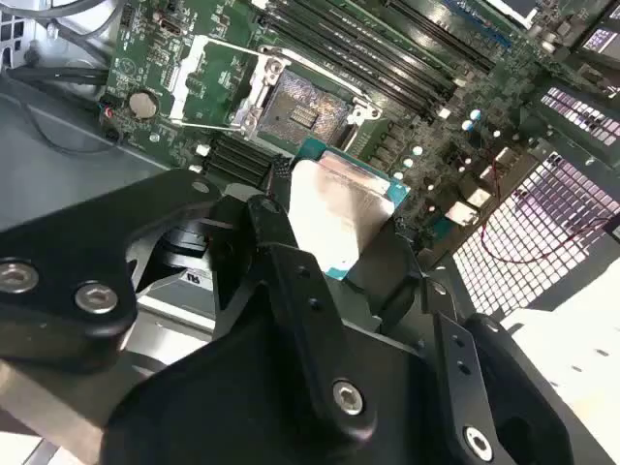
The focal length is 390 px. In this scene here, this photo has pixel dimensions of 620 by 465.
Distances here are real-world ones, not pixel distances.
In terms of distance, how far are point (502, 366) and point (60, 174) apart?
0.916ft

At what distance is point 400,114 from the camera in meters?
0.296

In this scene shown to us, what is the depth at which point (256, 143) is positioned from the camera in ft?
1.020

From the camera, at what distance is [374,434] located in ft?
0.211

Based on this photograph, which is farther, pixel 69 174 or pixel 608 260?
pixel 69 174

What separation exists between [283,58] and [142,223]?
224 millimetres

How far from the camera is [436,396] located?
75 mm

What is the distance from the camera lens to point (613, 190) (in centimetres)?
21.7

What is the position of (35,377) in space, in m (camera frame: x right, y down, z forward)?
(-0.039, 0.021, 0.054)

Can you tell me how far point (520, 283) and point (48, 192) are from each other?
0.310 meters

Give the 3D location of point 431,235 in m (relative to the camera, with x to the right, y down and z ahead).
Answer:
(0.115, 0.005, 0.358)

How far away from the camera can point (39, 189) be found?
0.785 ft

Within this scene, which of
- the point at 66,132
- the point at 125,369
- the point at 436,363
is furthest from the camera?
the point at 66,132

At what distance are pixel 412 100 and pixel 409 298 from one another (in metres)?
0.212

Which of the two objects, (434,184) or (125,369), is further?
(434,184)

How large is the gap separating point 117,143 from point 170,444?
0.983ft

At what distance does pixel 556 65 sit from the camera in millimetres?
217

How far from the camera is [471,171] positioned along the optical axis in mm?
319

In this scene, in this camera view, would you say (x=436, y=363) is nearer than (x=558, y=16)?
Yes

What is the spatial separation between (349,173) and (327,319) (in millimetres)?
83

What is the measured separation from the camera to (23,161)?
9.85 inches

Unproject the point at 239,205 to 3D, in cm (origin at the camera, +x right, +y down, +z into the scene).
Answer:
(-2.1, -0.8, 11.7)

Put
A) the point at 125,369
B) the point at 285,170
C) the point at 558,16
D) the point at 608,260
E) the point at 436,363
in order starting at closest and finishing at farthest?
the point at 125,369
the point at 436,363
the point at 285,170
the point at 608,260
the point at 558,16
